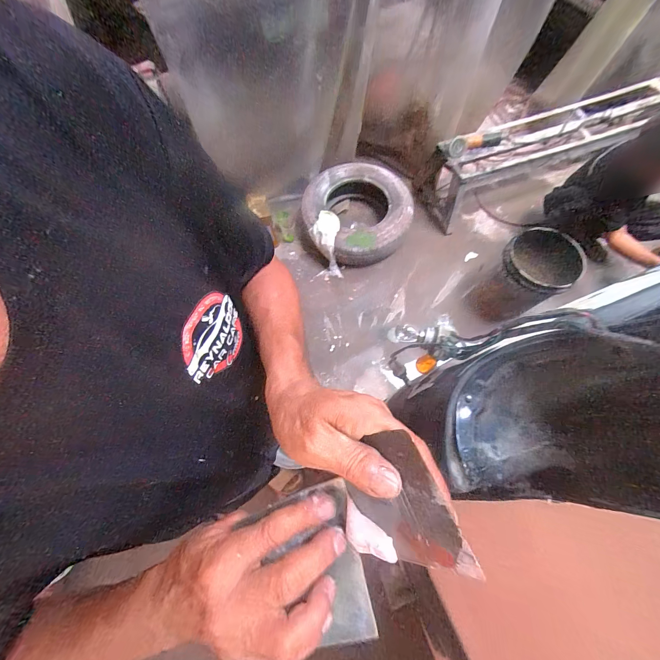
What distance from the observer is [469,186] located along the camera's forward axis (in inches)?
72.88

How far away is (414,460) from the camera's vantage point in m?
0.18

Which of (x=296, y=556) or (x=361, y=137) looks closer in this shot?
(x=296, y=556)

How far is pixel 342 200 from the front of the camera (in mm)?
1843

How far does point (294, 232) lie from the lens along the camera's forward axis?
1591mm

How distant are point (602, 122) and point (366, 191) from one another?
1.58m

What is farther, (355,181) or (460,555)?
(355,181)

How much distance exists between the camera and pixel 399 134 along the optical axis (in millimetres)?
1797

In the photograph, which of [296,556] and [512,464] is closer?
[296,556]

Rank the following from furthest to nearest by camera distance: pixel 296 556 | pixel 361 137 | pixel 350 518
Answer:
pixel 361 137
pixel 350 518
pixel 296 556

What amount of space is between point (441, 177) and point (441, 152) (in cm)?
25.5

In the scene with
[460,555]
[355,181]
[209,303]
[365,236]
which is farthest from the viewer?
[355,181]

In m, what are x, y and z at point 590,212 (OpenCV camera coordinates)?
(1.435, -0.648, 1.591)

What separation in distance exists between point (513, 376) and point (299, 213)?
4.813 feet

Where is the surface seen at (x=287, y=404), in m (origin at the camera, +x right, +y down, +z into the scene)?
(-0.033, 0.058, 0.226)

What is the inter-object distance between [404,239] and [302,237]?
553 mm

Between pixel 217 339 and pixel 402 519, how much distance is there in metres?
0.20

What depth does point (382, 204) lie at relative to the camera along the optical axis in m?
1.76

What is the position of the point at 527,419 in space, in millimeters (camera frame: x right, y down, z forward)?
(186, 84, 273)

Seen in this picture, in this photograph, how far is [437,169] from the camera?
1.80m

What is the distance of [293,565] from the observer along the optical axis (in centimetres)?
18.9

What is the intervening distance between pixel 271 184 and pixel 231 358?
1.83 m

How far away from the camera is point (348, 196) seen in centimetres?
181.2
